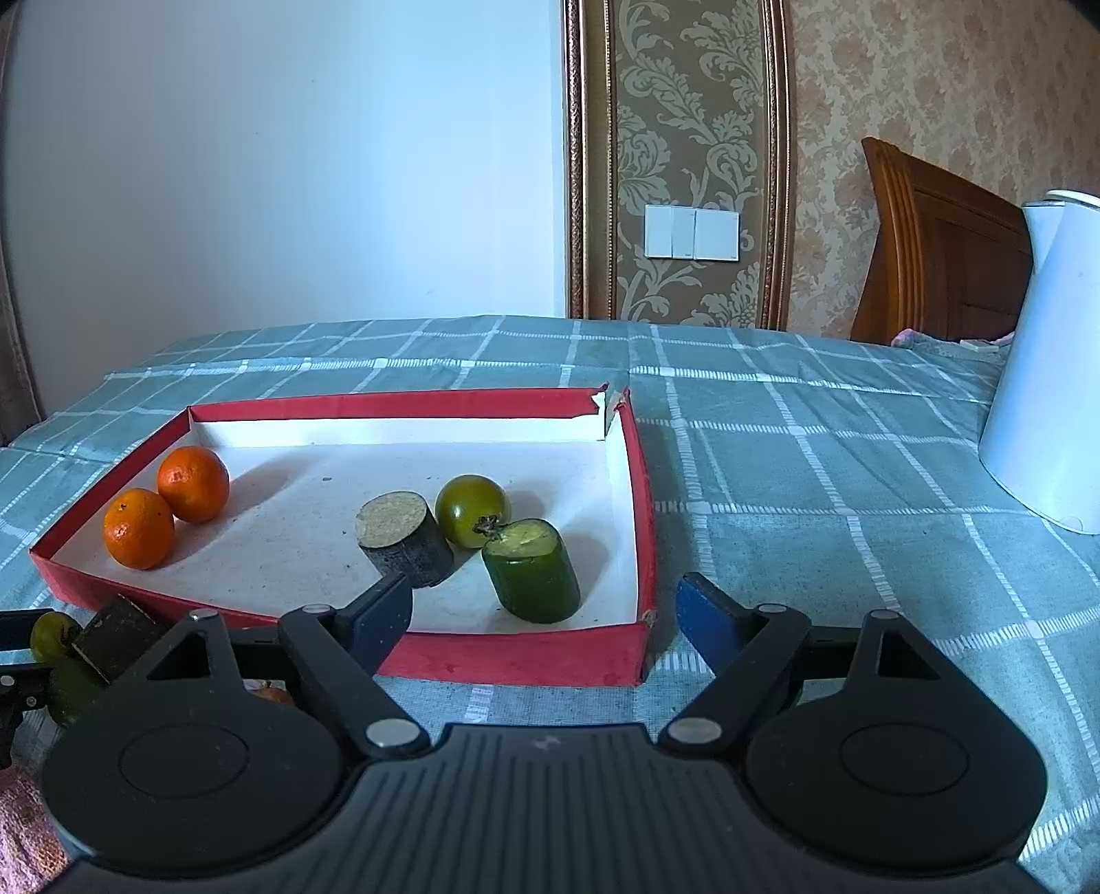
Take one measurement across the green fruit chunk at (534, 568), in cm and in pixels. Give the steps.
Physical size ~ 3.0 cm
Edge pixels: (494, 584), (568, 556)
Size in pixels = sqrt((568 - 494)**2 + (584 - 556)**2) = 79 px
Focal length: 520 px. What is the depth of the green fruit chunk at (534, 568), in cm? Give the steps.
Depth = focal length * physical size / size in pixels = 520 * 3.0 / 79 = 19.7 cm
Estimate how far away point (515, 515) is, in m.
0.258
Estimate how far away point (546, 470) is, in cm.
29.3
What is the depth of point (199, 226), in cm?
70.3
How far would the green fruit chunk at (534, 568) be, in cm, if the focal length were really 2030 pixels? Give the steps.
Depth = focal length * physical size / size in pixels = 2030 * 3.0 / 79 = 77.1 cm
